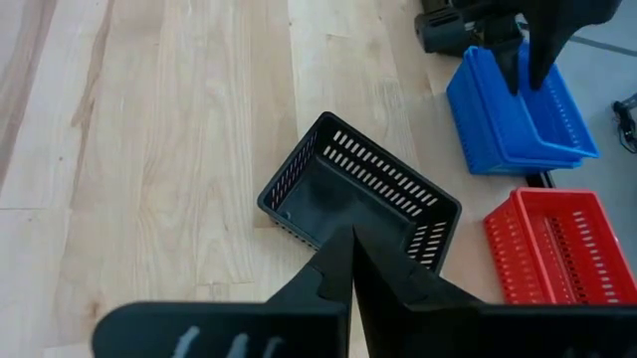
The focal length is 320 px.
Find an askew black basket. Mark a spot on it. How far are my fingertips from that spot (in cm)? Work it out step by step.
Where the fingertips would meet: at (351, 237), depth ≈ 10.9 cm
Askew black basket: at (341, 184), depth ≈ 32.6 cm
Ahead = object depth - fingertip depth = 32.6 - 10.9 = 21.7 cm
Right of the fingertips ≈ 1.1 cm
Down from the fingertips ≈ -1.6 cm
Total distance = √(ahead² + right² + down²) = √(21.7² + 1.1² + (-1.6)²) = 21.8 cm
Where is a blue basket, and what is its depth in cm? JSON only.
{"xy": [531, 129], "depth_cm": 30.9}
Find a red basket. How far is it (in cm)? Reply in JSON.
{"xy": [560, 263], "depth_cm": 36.4}
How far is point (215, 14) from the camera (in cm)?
36.3
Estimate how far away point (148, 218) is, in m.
0.26
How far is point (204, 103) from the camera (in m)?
0.32
